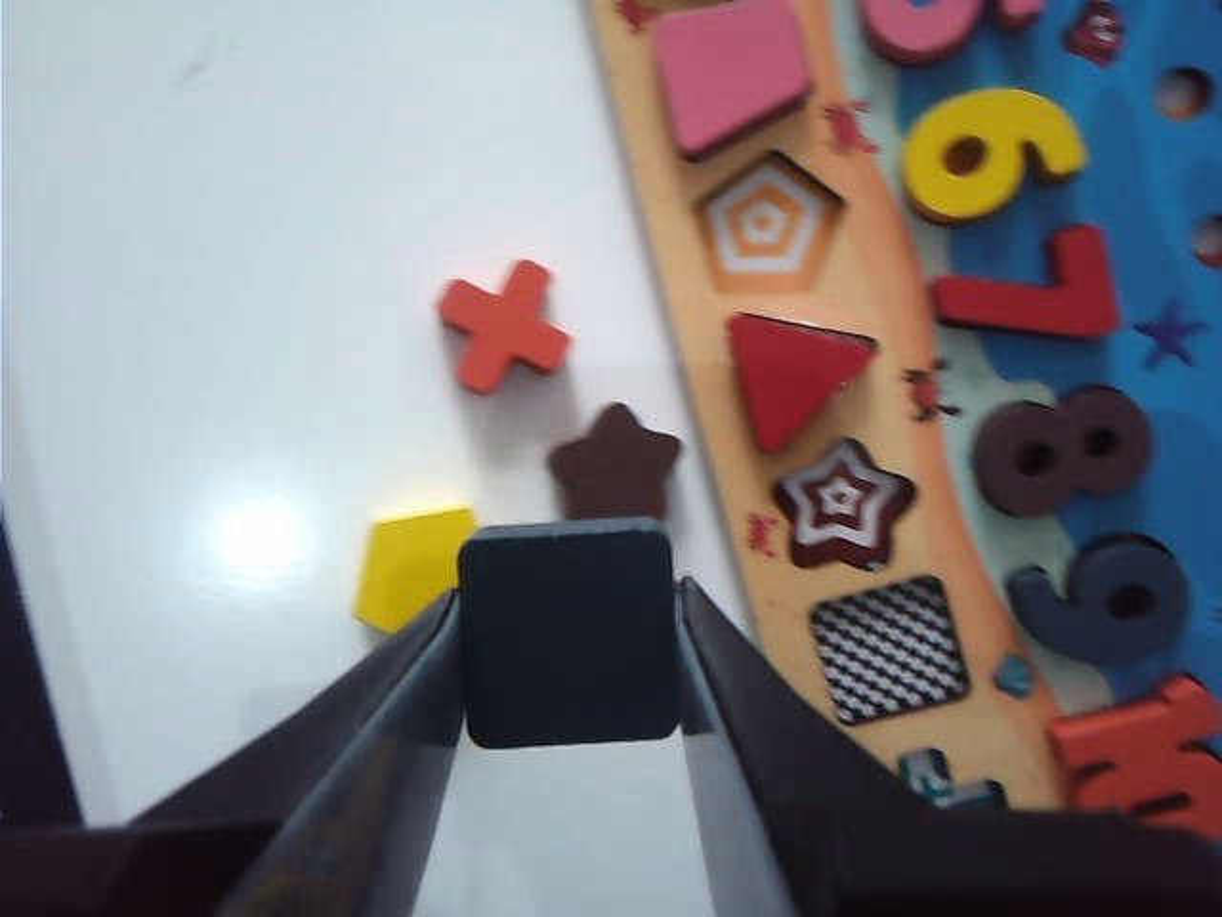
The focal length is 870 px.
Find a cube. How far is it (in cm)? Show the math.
Position in the image: (569, 631)
Edges: (562, 523), (574, 744)
Span in pixels = sqrt((574 - 562)**2 + (744 - 523)**2) = 221 px
True span ~ 2.8 cm
Depth = focal length * true span / span in pixels = 870 * 2.8 / 221 = 11.0 cm
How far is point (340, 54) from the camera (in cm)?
22.8
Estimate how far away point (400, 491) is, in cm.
22.8
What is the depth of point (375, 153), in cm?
22.9
